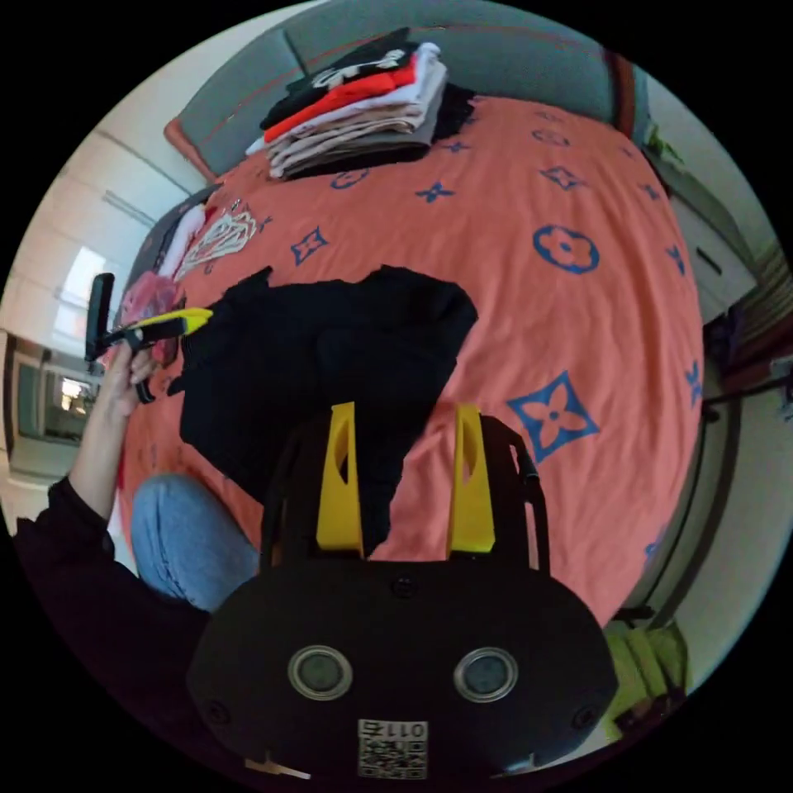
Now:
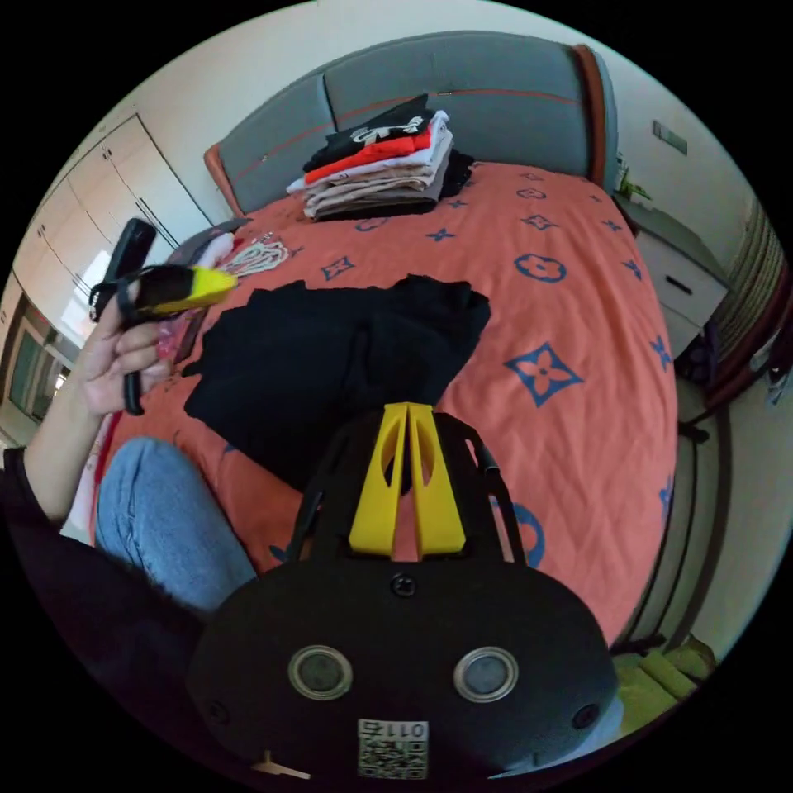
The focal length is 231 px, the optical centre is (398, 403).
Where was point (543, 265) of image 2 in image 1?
[569, 244]
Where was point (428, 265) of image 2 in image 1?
[418, 241]
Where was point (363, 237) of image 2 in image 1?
[339, 198]
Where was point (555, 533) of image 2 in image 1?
hidden
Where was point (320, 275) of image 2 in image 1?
[289, 257]
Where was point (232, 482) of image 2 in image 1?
[237, 506]
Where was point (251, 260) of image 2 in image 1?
[220, 238]
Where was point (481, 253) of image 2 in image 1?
[488, 221]
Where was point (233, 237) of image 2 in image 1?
[204, 208]
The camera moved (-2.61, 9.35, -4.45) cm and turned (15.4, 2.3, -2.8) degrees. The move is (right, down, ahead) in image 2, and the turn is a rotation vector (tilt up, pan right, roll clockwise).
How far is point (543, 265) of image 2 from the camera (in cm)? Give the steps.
In image 1: (569, 244)
Lens distortion: too large to triangulate
Estimated depth ≈ 27.0 cm
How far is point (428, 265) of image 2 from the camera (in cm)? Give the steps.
In image 1: (418, 241)
Lens distortion: too large to triangulate
Estimated depth ≈ 32.6 cm
